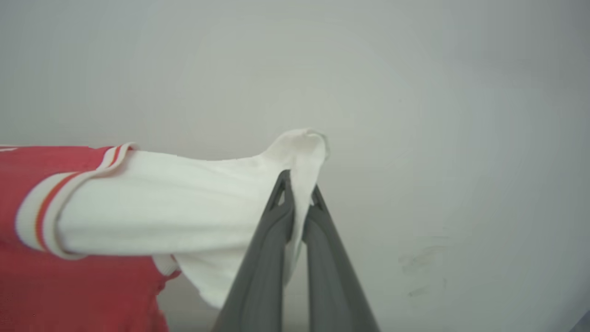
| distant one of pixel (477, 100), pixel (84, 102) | pixel (477, 100) |
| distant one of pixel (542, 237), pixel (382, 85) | pixel (542, 237) |
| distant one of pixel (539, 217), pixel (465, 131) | pixel (539, 217) |
